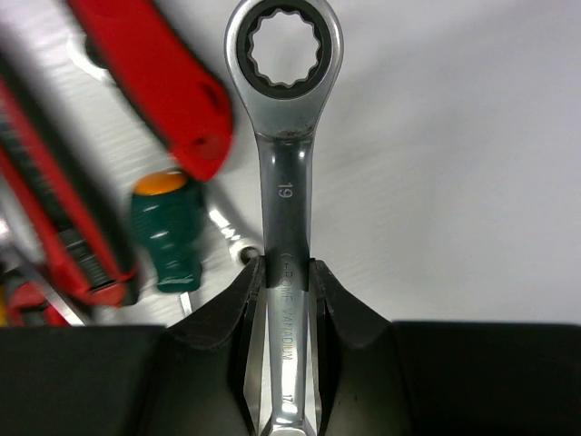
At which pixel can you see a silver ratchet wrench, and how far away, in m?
(289,182), 0.123 m

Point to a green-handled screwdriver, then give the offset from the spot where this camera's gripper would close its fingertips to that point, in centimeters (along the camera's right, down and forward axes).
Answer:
(165, 241), offset (-5.5, -1.0, 1.4)

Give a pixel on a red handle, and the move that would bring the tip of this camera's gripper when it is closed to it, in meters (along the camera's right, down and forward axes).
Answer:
(154, 86), offset (-0.053, -0.072, -0.008)

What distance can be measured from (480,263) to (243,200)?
0.487 ft

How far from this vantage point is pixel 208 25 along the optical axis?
153mm

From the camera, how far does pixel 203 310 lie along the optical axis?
0.297 feet

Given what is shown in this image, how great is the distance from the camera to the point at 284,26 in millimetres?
156

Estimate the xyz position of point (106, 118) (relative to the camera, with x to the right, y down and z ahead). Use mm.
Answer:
(-83, -45, 163)

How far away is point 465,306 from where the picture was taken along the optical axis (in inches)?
9.00

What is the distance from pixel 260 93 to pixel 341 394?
8.5cm

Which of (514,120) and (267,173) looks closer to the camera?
(267,173)

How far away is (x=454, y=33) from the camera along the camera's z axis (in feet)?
0.538

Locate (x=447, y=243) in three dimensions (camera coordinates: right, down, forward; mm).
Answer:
(93, 16, 208)

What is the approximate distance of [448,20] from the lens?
0.162 meters

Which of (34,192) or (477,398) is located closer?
(477,398)

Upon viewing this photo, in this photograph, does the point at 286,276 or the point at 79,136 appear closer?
the point at 286,276

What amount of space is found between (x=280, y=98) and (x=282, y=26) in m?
0.067

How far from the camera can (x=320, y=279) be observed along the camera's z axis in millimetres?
114

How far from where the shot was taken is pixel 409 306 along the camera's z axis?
8.81 inches

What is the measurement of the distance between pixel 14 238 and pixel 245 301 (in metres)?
0.153
